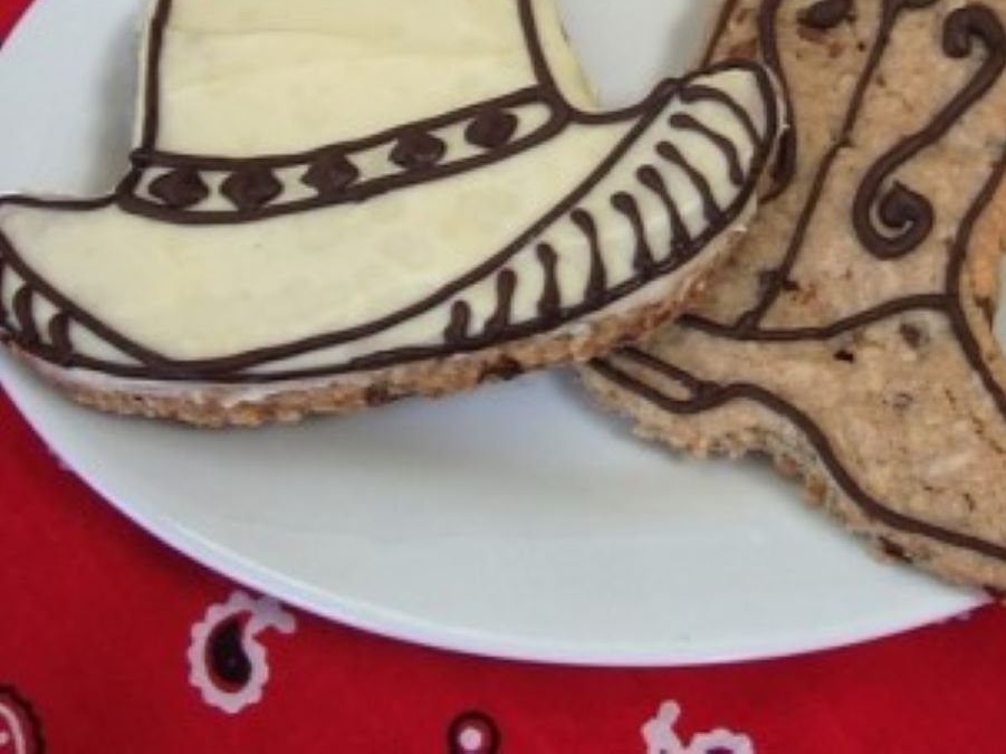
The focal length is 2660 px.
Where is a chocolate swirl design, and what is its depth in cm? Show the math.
Position in the image: (902, 203)
Endpoints: (871, 253), (992, 11)
Span in the image = √((992 - 871)² + (253 - 11)²) = 271 px
True span ≈ 3.4 cm
Distance = focal length · true span / span in the image = 2660 · 3.4 / 271 = 33.4 cm
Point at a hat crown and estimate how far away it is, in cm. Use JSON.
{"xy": [345, 11], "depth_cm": 33.7}
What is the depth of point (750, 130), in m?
0.321
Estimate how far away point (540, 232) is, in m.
0.314
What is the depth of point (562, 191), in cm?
31.8
